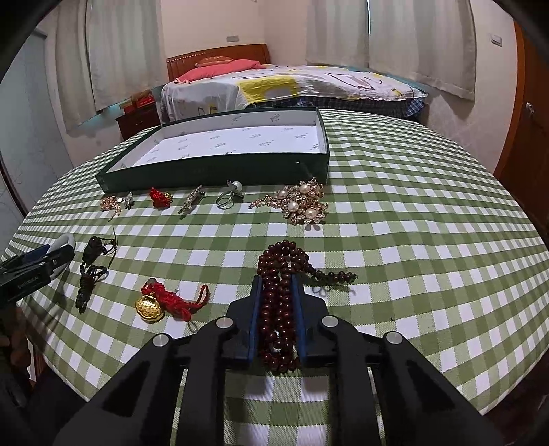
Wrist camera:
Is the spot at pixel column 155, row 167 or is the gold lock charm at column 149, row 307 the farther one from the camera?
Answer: the spot at pixel column 155, row 167
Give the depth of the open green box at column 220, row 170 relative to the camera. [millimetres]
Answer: ~206 millimetres
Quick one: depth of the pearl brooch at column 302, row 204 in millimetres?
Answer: ~175 millimetres
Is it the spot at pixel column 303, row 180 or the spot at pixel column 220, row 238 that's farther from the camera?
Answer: the spot at pixel column 303, row 180
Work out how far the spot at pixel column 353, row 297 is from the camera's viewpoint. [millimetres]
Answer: ~122 millimetres
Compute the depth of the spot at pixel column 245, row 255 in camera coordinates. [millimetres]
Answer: ~152 millimetres
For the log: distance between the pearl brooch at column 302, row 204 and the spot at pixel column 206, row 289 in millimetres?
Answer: ~101 millimetres
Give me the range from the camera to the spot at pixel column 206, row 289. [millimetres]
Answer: ~131 millimetres
